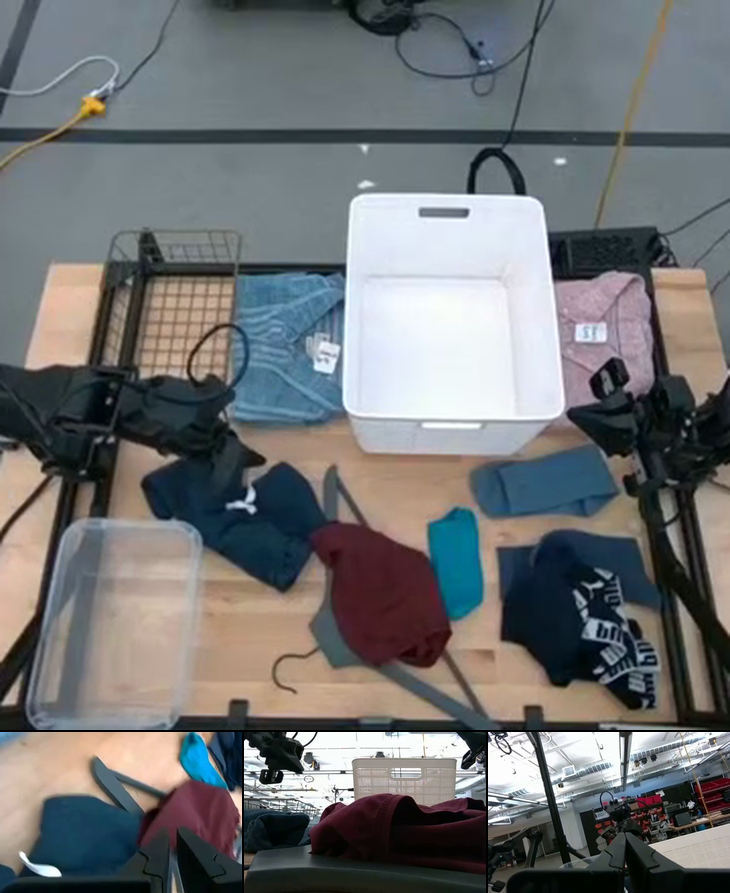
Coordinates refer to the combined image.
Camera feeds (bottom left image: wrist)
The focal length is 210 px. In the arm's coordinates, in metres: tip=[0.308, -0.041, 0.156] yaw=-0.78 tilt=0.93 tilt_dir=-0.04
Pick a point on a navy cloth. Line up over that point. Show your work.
Navy cloth: pixel (87, 832)
Going straight down, the gripper lands at: (65, 837)
Offset right in the image: about 0.024 m
Offset up in the image: about 0.006 m
Image right, in the arm's axes = (cos(yaw), sin(yaw)) = (cos(-0.78), sin(-0.78)) = (0.711, -0.703)
Image up, in the arm's axes = (-sin(yaw), cos(yaw)) = (0.703, 0.711)
Move = offset right * image right + offset up * image up = 0.024 * (0.711, -0.703) + 0.006 * (0.703, 0.711) = (0.021, -0.013) m
New position = tip + move = (0.308, -0.041) + (0.021, -0.013) = (0.329, -0.054) m
Length of the move = sqrt(0.021^2 + (-0.013)^2) = 0.025 m
Lined up to begin with (within 0.02 m)? 0.025 >= 0.02, so no
